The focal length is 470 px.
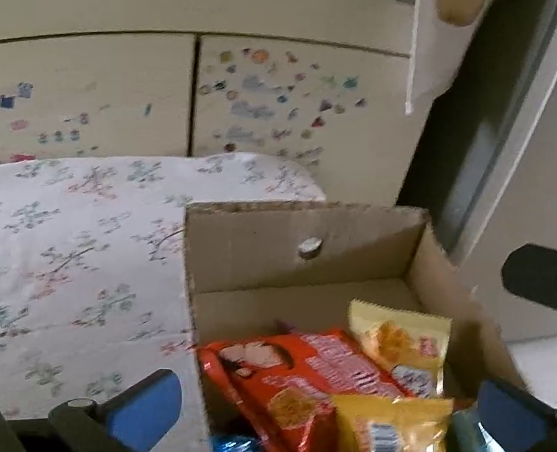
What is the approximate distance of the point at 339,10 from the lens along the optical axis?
41.3 centimetres

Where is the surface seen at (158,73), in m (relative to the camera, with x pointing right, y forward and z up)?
(-0.118, 0.426, 0.149)

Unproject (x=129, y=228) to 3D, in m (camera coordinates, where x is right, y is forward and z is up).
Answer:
(-0.132, 0.397, -0.001)

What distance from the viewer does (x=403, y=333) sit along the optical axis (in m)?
0.276

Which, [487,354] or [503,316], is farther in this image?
[503,316]

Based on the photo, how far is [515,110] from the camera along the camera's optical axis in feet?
1.531

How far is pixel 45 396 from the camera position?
264 millimetres

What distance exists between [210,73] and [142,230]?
0.165 metres

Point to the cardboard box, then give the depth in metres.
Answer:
[247,251], 0.330 metres

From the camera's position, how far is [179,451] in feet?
0.829

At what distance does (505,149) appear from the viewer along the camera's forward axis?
47.7cm

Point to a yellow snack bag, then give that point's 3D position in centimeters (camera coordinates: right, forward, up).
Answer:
(391, 449), at (4.6, 17.4, -9.4)

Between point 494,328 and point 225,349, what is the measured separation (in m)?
0.182

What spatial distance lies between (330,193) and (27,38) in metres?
0.387

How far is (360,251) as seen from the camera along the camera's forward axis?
35.7cm

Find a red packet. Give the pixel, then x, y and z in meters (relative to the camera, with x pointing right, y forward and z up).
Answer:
(313, 390), at (0.014, 0.190, -0.071)

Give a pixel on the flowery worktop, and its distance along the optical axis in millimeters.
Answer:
(5,266), 341 millimeters

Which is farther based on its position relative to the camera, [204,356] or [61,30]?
[61,30]

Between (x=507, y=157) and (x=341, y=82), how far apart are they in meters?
0.202

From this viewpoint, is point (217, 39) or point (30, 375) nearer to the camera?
point (30, 375)

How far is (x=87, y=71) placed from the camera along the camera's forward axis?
0.410m
